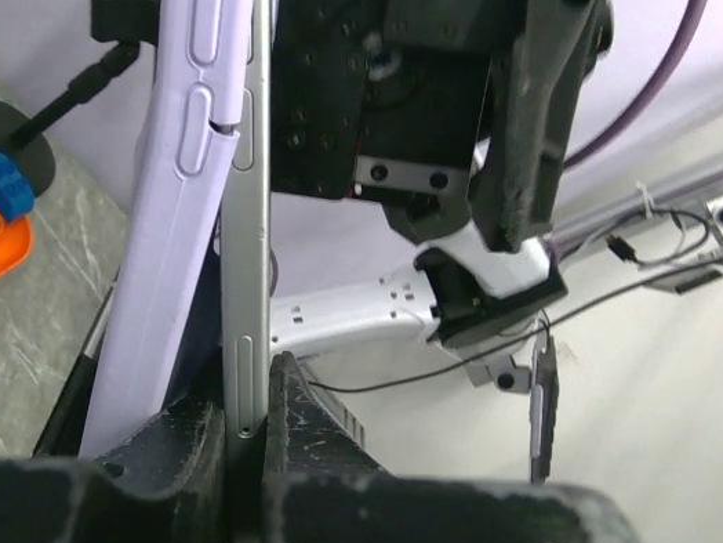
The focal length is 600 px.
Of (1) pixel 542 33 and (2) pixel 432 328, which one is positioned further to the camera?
(2) pixel 432 328

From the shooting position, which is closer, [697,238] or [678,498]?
[697,238]

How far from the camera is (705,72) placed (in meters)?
0.77

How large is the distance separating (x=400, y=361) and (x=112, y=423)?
973 millimetres

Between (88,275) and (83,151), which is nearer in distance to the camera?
(88,275)

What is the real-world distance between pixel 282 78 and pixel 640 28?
65.9 cm

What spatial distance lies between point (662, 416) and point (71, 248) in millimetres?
1248

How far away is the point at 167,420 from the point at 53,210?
0.59 metres

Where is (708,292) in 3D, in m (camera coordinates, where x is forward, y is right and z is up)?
(1.120, 0.599, -0.038)

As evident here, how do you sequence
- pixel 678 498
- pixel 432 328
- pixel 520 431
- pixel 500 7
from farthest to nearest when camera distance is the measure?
pixel 678 498 → pixel 520 431 → pixel 432 328 → pixel 500 7

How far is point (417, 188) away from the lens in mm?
207

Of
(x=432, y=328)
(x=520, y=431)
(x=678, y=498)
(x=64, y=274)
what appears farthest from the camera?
(x=678, y=498)

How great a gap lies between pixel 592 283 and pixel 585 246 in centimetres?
31.2

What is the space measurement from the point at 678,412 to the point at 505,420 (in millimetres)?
362

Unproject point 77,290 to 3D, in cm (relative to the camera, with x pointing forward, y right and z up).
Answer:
(58.2, -29.3, -2.0)

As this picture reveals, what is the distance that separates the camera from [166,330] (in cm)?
9.8

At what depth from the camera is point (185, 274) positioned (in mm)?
98

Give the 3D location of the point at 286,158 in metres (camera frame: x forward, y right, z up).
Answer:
(0.198, -0.026, 0.037)

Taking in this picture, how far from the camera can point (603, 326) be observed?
1.16 meters

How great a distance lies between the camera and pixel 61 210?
611 millimetres

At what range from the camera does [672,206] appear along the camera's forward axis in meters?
0.76

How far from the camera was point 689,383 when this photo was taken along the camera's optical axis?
1.28m

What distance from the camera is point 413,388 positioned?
3.923 ft
